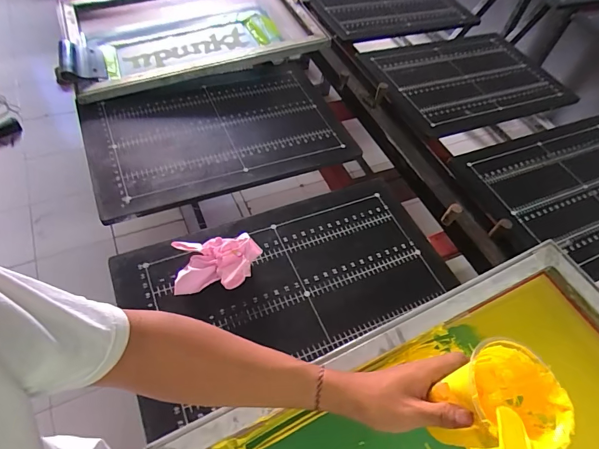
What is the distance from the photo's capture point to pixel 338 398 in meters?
0.39

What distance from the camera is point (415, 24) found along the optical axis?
1.20 m

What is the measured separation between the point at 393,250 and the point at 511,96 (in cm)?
64.7

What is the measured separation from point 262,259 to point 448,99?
2.338 feet

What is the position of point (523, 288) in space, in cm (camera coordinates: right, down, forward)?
(35.8, 10.3, 61.2)

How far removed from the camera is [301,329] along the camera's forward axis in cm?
65.5

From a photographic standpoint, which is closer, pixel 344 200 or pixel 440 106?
pixel 344 200

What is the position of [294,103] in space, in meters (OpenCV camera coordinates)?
(-0.013, -0.315, 0.995)

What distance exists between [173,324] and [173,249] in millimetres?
325

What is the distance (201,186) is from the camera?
0.82 metres

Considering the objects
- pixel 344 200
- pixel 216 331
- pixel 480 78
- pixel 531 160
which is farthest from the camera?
pixel 480 78

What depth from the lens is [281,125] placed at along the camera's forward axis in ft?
3.09

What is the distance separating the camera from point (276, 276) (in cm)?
70.6

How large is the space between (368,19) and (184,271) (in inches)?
39.48

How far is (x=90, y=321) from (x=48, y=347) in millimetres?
44

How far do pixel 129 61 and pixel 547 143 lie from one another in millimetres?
1128

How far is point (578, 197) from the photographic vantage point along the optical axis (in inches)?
35.08

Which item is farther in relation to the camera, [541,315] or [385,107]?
[385,107]

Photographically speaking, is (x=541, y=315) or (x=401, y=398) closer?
(x=401, y=398)

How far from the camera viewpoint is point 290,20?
128.7 centimetres

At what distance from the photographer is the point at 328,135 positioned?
942 mm

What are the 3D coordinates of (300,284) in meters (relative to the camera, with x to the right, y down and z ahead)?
(0.003, 0.111, 0.702)

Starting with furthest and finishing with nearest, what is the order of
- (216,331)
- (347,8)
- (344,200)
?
1. (347,8)
2. (344,200)
3. (216,331)
